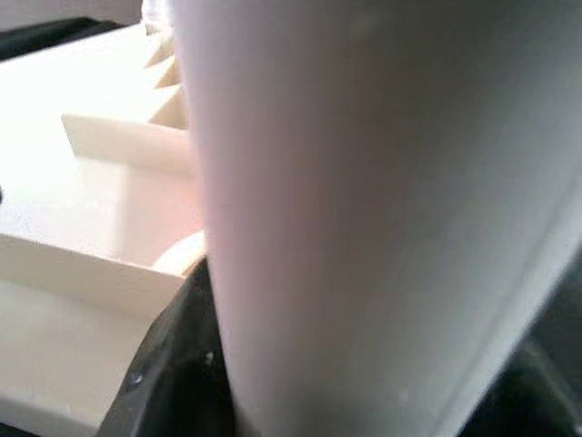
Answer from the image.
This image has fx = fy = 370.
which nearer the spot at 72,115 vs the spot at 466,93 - The spot at 466,93.
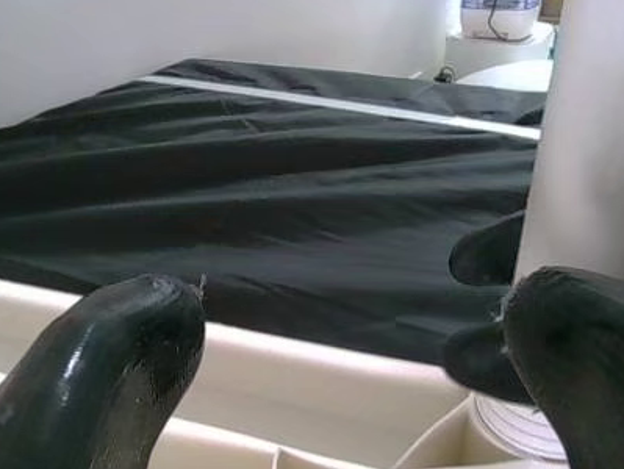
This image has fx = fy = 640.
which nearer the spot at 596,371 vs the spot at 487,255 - The spot at 596,371.
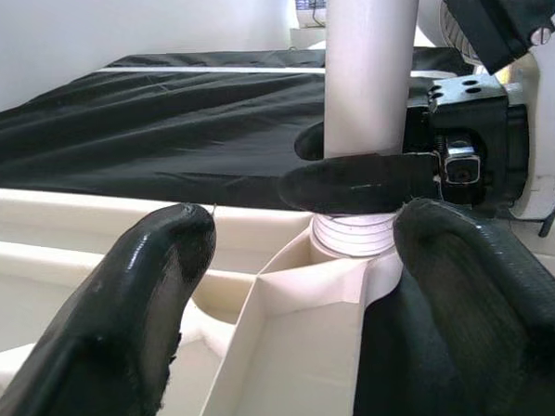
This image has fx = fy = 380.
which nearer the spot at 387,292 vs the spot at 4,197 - The spot at 387,292.
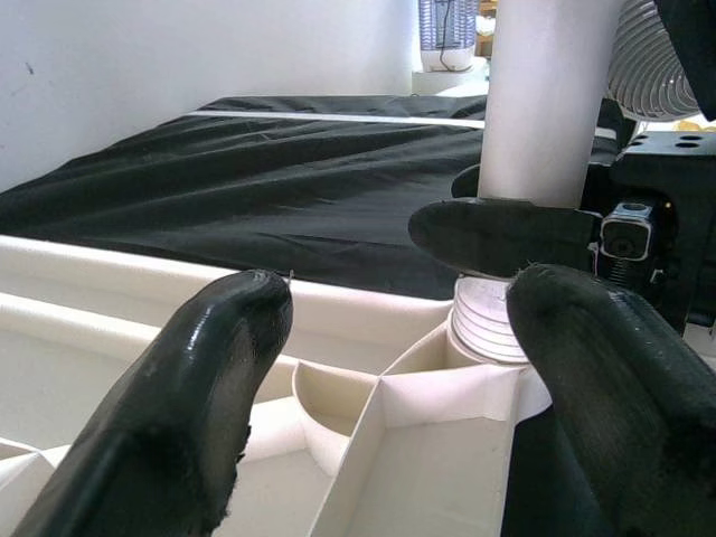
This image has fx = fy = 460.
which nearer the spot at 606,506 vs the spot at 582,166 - The spot at 606,506.
